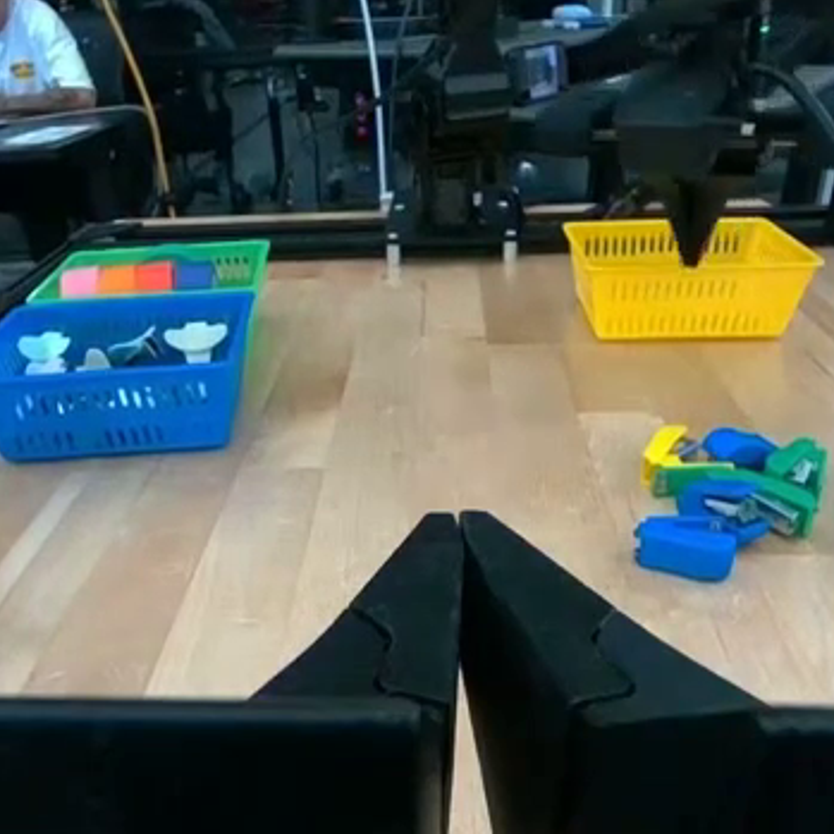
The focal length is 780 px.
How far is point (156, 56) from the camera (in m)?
2.683
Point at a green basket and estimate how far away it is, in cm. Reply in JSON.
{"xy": [237, 259], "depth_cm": 58.7}
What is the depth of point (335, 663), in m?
0.063
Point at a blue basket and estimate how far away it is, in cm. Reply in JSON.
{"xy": [158, 407], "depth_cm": 41.1}
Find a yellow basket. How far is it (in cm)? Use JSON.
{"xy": [651, 297], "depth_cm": 50.3}
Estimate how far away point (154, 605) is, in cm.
32.0
